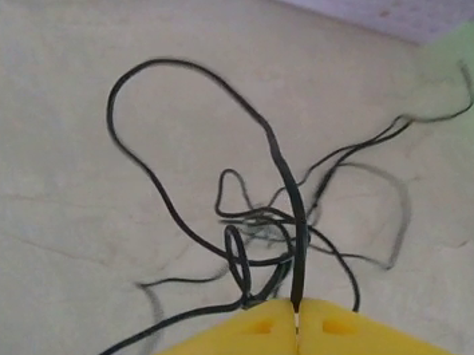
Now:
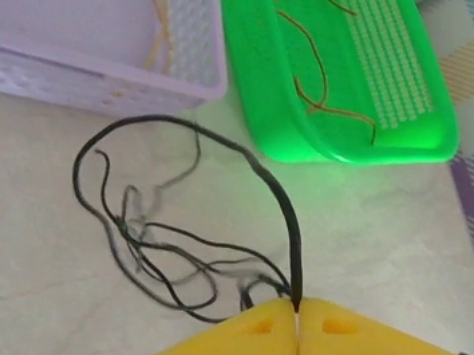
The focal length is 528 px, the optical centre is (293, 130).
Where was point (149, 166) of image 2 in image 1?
[417, 87]
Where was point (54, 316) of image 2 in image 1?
[346, 228]
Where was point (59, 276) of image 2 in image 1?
[347, 189]
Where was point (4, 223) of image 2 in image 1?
[296, 130]
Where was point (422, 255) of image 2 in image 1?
out of view
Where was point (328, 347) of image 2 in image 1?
on the gripper
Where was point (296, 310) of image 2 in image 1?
on the gripper
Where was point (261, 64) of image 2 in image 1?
out of view
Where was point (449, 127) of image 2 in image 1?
out of view
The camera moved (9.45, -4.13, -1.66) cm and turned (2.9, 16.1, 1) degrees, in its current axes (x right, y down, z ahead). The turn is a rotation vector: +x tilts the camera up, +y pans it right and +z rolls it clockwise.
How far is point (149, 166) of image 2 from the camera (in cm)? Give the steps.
In image 1: (417, 87)
Lens distortion: small
With the camera's turn undone = (417, 87) rotated by (-2.9, -16.1, -1) degrees = (266, 114)
Disparity in x = 266 - 149 = 117 px
Pixels from centre = 266 - 293 = -27 px
Depth = (focal length * move right - pixels from centre * move ahead) / disparity = (528 * 9.45 - (-27) * (-1.66)) / 117 = (4989.6 - 44.82) / 117 = 4944.78 / 117 = 42.3 cm
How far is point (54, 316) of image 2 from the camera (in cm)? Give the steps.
In image 1: (346, 228)
Lens distortion: small
With the camera's turn undone = (346, 228) rotated by (-2.9, -16.1, -1) degrees = (198, 258)
Disparity in x = 198 - 54 = 144 px
Pixels from centre = 198 - 293 = -95 px
Depth = (focal length * move right - pixels from centre * move ahead) / disparity = (528 * 9.45 - (-95) * (-1.66)) / 144 = (4989.6 - 157.7) / 144 = 4831.9 / 144 = 33.6 cm
